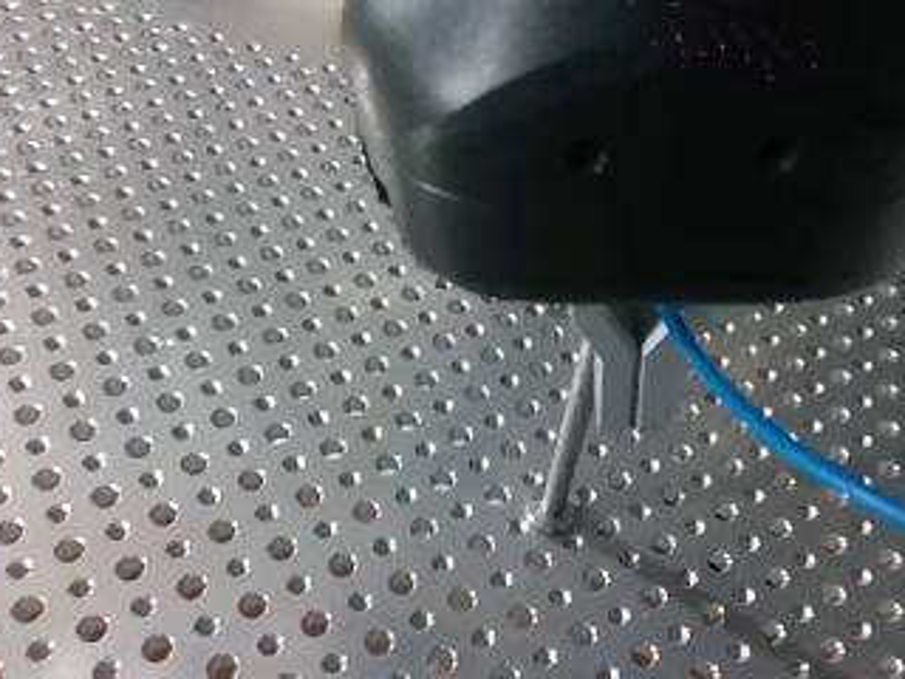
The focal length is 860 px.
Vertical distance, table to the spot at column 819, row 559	0.000 m
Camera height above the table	0.266 m
